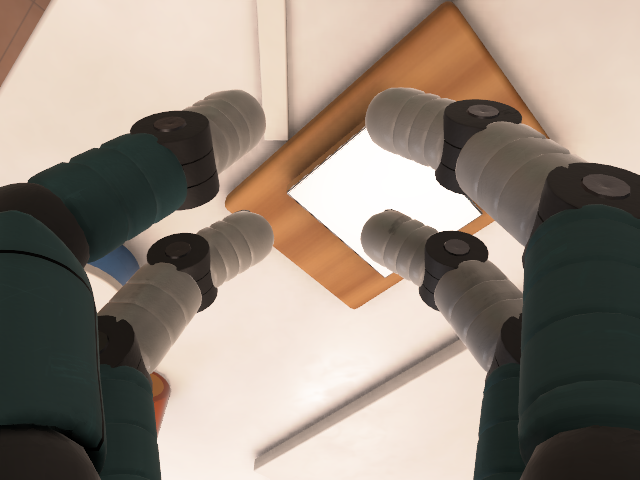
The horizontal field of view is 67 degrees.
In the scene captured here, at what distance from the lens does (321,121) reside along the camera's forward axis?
361mm

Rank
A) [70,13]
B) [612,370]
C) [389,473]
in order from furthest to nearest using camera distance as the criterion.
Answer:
[389,473] > [70,13] > [612,370]

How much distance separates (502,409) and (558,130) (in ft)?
1.155

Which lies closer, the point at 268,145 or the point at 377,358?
the point at 268,145

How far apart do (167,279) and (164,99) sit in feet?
0.948

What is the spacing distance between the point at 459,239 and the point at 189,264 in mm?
71

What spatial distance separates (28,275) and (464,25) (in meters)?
0.323

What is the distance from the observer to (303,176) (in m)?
0.364

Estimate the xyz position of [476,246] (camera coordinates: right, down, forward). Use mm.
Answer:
(41, 2, 127)

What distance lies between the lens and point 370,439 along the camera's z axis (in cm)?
61.1

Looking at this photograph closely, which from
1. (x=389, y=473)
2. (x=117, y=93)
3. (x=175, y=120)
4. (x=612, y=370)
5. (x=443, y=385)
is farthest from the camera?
(x=389, y=473)

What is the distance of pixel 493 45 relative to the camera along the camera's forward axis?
34.5cm

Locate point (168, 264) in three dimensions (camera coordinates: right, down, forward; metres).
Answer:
(-0.038, 0.006, 0.122)

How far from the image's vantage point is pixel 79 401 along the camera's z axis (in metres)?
0.052

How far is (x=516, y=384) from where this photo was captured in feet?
0.304

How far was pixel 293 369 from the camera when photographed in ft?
1.847

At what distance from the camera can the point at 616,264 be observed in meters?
0.062

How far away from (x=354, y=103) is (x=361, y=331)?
0.863 feet

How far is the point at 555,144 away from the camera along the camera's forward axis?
93 millimetres

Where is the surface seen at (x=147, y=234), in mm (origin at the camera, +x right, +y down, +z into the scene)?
(-158, -5, 447)

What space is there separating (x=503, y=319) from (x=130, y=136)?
0.285 feet

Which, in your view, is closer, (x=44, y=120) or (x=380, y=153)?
(x=380, y=153)

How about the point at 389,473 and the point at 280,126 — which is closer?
the point at 280,126
